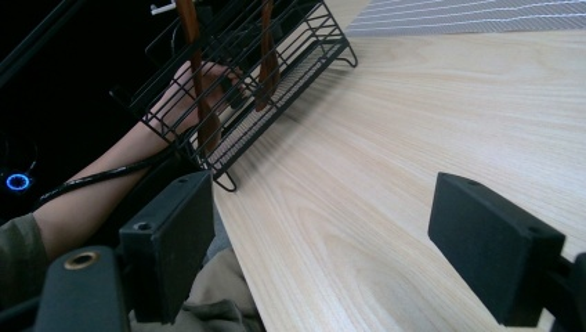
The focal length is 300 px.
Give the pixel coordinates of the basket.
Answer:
[290, 68]

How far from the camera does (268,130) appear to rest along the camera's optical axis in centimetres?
37.4

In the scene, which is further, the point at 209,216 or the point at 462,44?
the point at 462,44

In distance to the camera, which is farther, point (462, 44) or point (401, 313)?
point (462, 44)

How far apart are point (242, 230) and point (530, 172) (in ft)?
0.70

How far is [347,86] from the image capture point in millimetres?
318

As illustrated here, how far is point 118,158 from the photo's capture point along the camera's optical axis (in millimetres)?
419

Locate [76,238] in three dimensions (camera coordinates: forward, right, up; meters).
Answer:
(0.408, -0.295, -0.100)

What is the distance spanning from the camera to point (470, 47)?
234 millimetres

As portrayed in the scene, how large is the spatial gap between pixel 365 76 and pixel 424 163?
145 millimetres

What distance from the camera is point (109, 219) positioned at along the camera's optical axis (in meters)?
0.44

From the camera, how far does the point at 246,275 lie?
9.23 inches

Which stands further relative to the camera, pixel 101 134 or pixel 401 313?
pixel 101 134

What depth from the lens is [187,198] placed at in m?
0.08

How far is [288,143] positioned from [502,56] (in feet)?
0.65

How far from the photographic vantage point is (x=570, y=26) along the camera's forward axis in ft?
0.62

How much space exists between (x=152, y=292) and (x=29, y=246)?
442 mm

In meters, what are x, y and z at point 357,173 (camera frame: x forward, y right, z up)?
(0.227, 0.049, -0.006)
